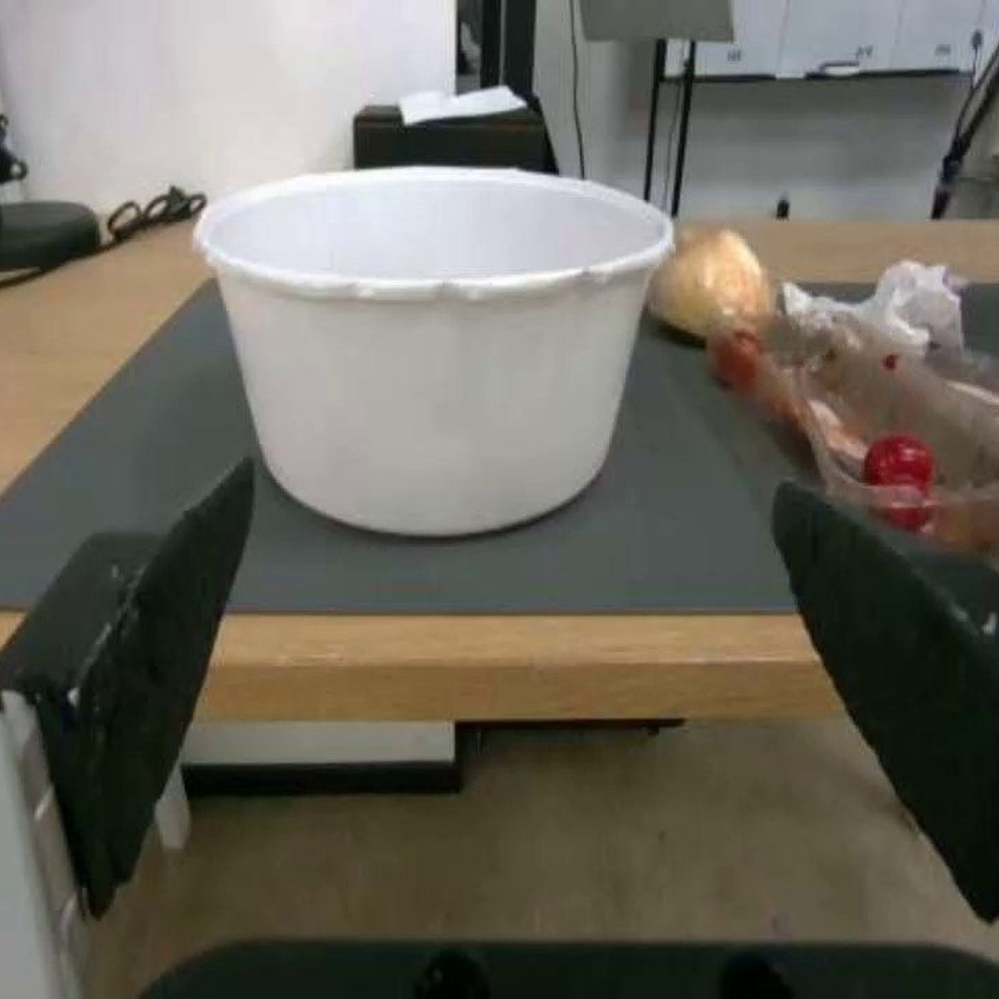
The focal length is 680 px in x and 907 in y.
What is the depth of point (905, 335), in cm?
46.6
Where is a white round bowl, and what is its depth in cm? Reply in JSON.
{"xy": [433, 347], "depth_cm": 26.3}
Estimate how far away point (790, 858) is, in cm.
114.7
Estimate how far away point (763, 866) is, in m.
1.138
